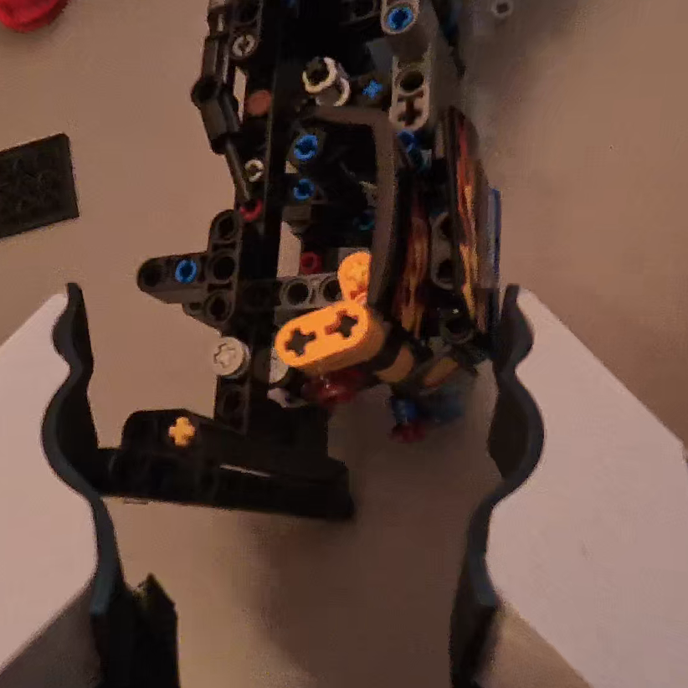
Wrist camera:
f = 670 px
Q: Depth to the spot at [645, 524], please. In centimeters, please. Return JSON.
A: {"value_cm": 8.1}
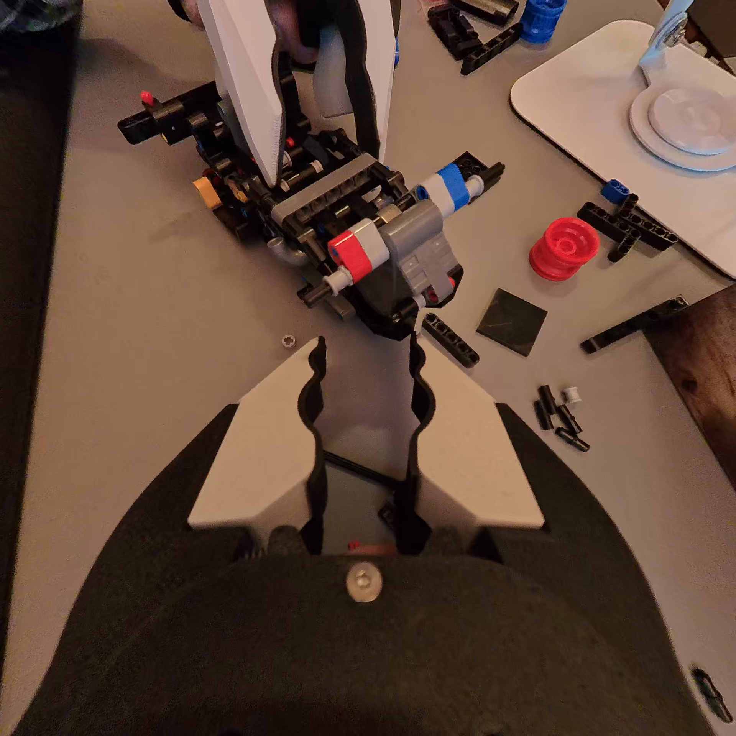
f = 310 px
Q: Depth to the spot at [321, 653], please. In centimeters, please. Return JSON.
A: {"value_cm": 4.2}
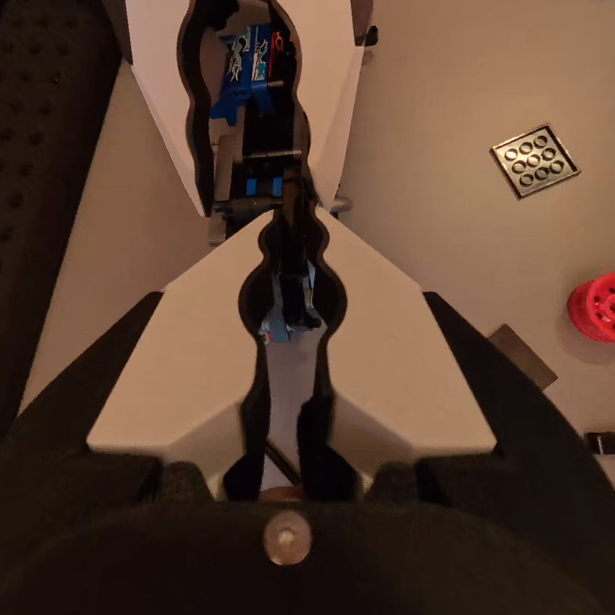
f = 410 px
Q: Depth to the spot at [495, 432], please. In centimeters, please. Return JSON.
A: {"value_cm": 7.0}
